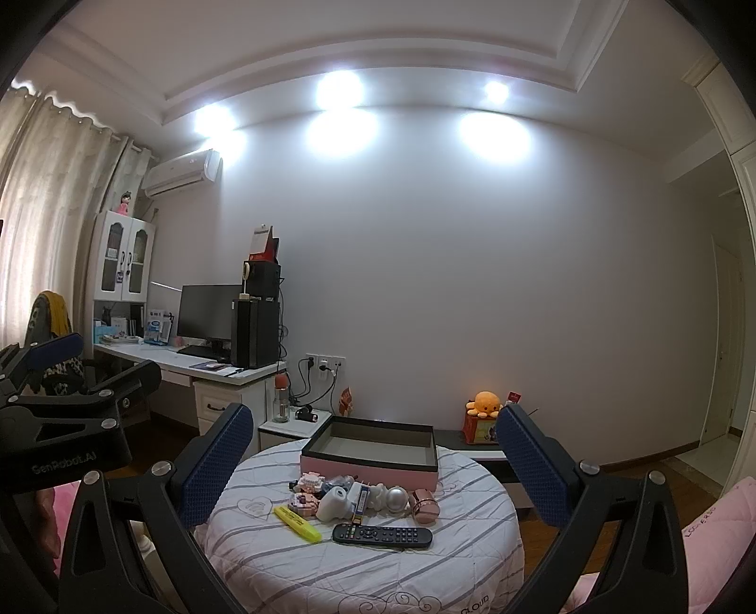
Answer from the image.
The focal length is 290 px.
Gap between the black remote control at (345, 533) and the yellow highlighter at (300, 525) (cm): 2.2 cm
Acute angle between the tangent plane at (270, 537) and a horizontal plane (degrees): 0 deg
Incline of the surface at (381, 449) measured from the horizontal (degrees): 2 deg
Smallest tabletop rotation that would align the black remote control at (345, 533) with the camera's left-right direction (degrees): 3 deg
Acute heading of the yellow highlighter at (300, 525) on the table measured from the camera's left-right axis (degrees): 36 deg
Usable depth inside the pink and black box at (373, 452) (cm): 5.1 cm
